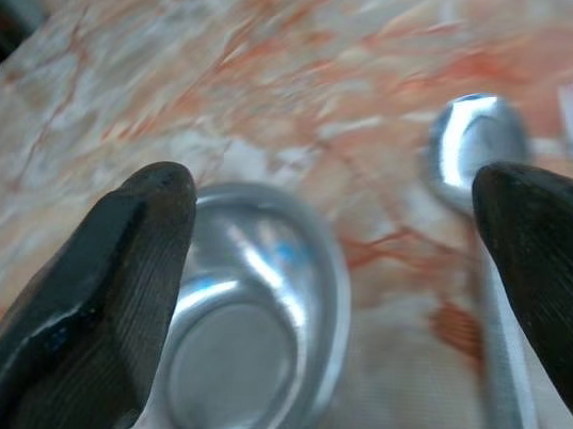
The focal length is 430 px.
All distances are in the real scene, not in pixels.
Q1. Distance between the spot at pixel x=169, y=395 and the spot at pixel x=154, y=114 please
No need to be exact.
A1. 10 inches

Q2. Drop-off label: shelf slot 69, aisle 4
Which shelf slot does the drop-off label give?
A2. The label gives shelf slot 69.

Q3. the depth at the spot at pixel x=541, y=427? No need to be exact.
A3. 5 inches

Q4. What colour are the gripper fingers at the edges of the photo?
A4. Black

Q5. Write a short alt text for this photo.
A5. Metal bowl and spoon on a marbled surface

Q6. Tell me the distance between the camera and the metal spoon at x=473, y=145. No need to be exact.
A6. 7 inches

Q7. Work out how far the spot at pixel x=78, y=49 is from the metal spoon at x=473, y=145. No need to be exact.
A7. 24 inches

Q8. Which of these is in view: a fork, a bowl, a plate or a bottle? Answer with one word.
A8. Bowl

